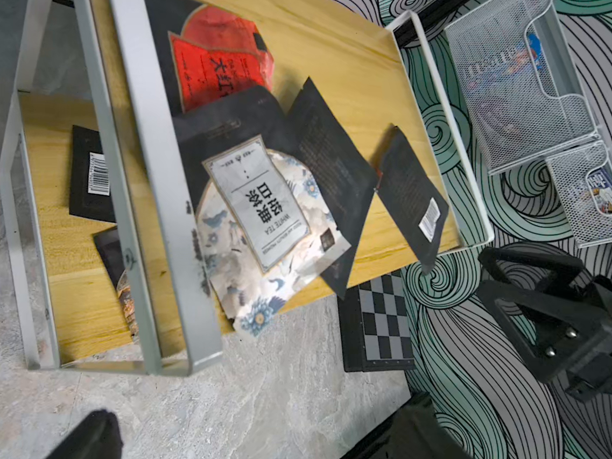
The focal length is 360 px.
(1) Teleop check — nudging the hand 9 centimetres forward, would it still be short of the white barcode sticker at pixel <93, 176>? Yes or no?
Solution: Yes
(2) L/R offset to the white barcode sticker at pixel <93, 176> from the tips? (in cm)
Solution: left: 13.4
